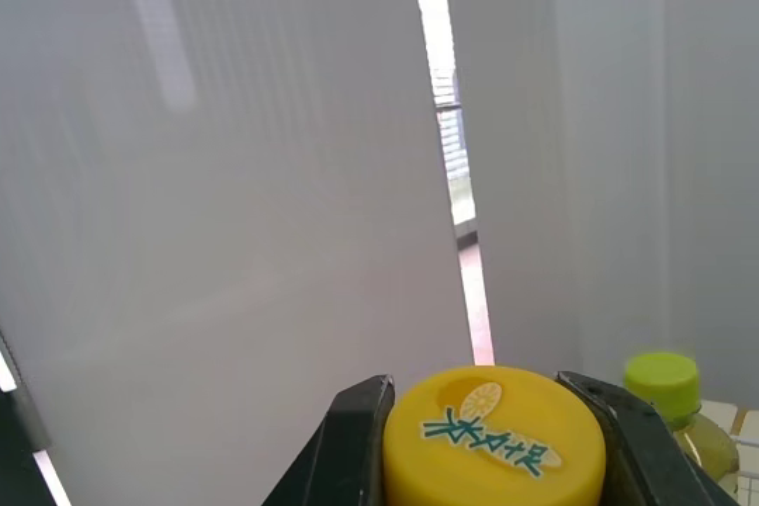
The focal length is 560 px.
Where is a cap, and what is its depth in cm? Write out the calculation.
Location: (492, 453)
Endpoints: (385, 488), (600, 488)
Span in pixels = 600 - 385 = 215 px
Actual span ~ 2.7 cm
Depth = focal length * actual span / span in pixels = 560 * 2.7 / 215 = 7.0 cm
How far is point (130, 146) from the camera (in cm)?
53.0
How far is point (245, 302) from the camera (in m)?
0.651
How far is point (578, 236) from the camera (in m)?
0.907
